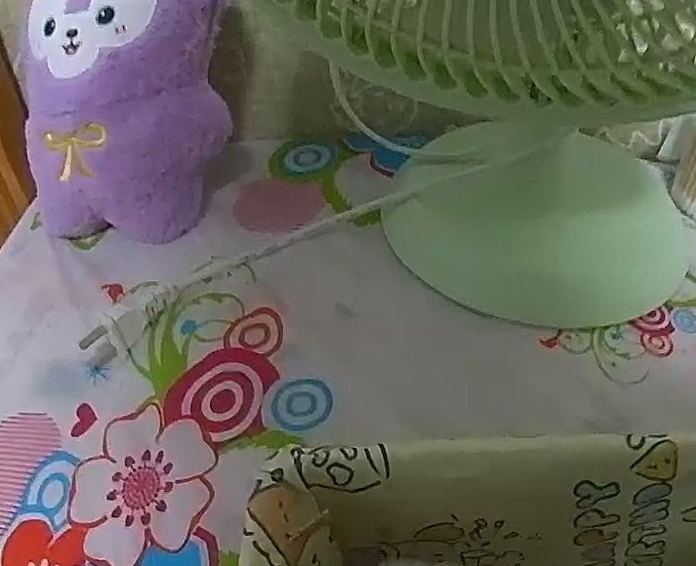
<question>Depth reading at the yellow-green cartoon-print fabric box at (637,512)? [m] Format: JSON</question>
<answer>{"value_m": 0.129}</answer>
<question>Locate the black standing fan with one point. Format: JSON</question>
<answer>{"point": null}</answer>
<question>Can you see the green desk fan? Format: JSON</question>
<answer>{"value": true}</answer>
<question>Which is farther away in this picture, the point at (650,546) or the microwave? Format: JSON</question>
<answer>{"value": null}</answer>
